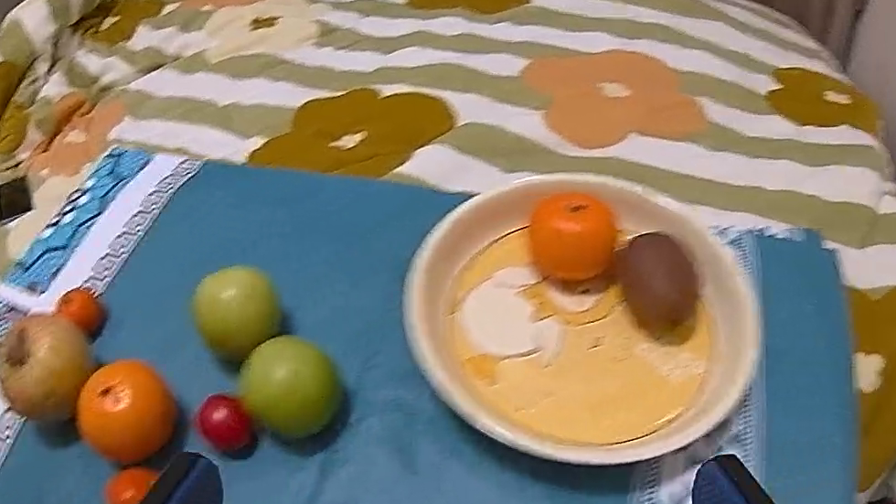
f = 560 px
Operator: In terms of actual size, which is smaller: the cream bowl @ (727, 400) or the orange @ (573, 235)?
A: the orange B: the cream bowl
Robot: A
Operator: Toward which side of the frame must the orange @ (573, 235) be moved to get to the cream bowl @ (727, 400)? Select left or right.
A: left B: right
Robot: B
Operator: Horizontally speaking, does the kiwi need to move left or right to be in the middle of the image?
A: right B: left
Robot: B
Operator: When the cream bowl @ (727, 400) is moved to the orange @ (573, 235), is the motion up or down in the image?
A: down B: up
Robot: B
